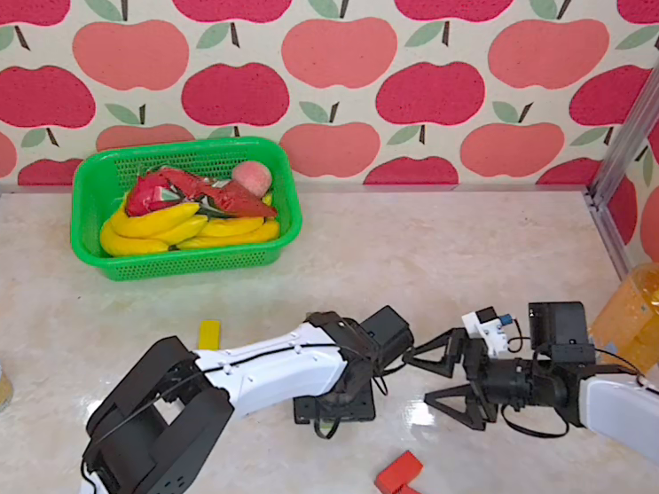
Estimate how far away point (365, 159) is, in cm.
123.2
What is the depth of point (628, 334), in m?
0.898
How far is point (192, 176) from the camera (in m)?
1.100
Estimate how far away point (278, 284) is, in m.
1.104
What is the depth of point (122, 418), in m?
0.560
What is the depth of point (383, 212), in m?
1.206
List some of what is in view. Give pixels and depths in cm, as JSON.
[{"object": "red snack bag", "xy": [169, 188], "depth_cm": 110.1}, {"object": "green plastic basket", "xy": [105, 173], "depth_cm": 115.3}, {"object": "pink peach", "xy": [255, 175], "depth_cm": 115.6}, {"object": "yellow banana bunch", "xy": [166, 229], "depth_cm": 106.4}]
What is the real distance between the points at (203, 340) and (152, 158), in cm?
36.2
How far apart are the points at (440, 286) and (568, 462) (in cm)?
33.1
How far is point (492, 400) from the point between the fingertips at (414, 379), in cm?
11.0
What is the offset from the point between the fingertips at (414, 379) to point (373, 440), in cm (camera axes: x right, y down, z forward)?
-4.9, 9.4, 3.7
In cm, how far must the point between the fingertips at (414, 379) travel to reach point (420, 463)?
11.6
